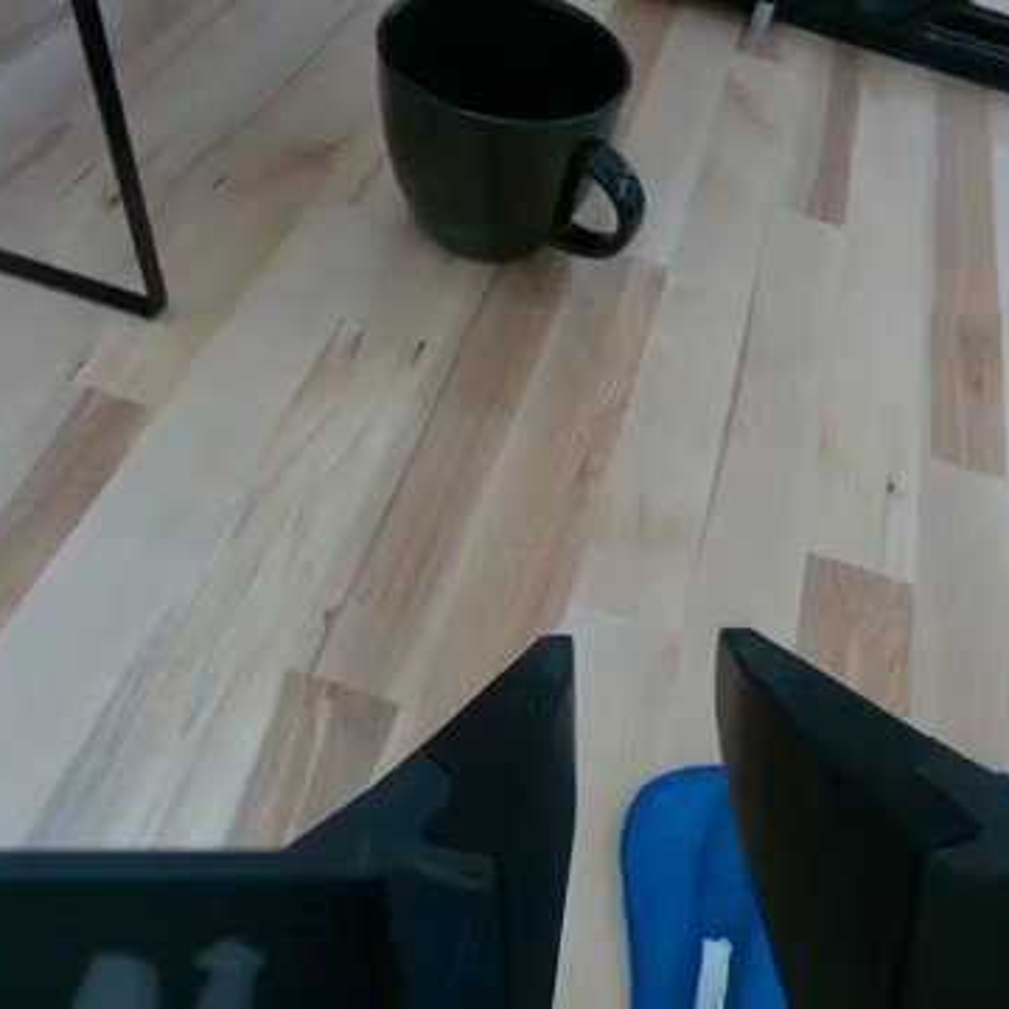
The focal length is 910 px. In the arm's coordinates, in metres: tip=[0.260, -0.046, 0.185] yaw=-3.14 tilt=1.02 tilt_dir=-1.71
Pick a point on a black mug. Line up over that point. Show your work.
Black mug: at (503, 68)
Spot straight below the gripper: (452, 982)
Gap right in the image ~ -0.011 m (measured parallel to the ground, though from here the point appears right of the landing spot)
Gap up in the image ~ 0.386 m
Image right, in the arm's axes = (cos(yaw), sin(yaw)) = (cos(-3.14), sin(-3.14)) = (-1.000, -0.002)
Image up, in the arm's axes = (-sin(yaw), cos(yaw)) = (0.002, -1.000)
Move = gap right * image right + gap up * image up = -0.011 * (-1.000, -0.002) + 0.386 * (0.002, -1.000) = (0.012, -0.386) m
Target = tip + move = (0.260, -0.046) + (0.012, -0.386) = (0.272, -0.432) m
Length of the move = sqrt(0.012**2 + (-0.386)**2) = 0.386 m
Already lined up (within 0.02 m)? 0.386 >= 0.02, so no
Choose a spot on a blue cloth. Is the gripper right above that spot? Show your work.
Blue cloth: at (690, 898)
Spot straight below the gripper: (452, 982)
Gap right in the image ~ 0.071 m
Gap up in the image ~ 0.025 m
Image right, in the arm's axes = (cos(yaw), sin(yaw)) = (cos(-3.14), sin(-3.14)) = (-1.000, -0.002)
Image up, in the arm's axes = (-sin(yaw), cos(yaw)) = (0.002, -1.000)
Move = gap right * image right + gap up * image up = 0.071 * (-1.000, -0.002) + 0.025 * (0.002, -1.000) = (-0.071, -0.025) m
Target = tip + move = (0.260, -0.046) + (-0.071, -0.025) = (0.189, -0.071) m
Length of the move = sqrt((-0.071)**2 + (-0.025)**2) = 0.075 m
Lined up (within 0.02 m)? 0.075 >= 0.02, so no
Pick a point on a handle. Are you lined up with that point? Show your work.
Handle: at (601, 166)
Spot straight below the gripper: (452, 982)
Gap right in the image ~ 0.033 m
Gap up in the image ~ 0.306 m
Image right, in the arm's axes = (cos(yaw), sin(yaw)) = (cos(-3.14), sin(-3.14)) = (-1.000, -0.002)
Image up, in the arm's axes = (-sin(yaw), cos(yaw)) = (0.002, -1.000)
Move = gap right * image right + gap up * image up = 0.033 * (-1.000, -0.002) + 0.306 * (0.002, -1.000) = (-0.032, -0.306) m
Target = tip + move = (0.260, -0.046) + (-0.032, -0.306) = (0.228, -0.352) m
Length of the move = sqrt((-0.032)**2 + (-0.306)**2) = 0.308 m
Lined up (within 0.02 m)? 0.308 >= 0.02, so no
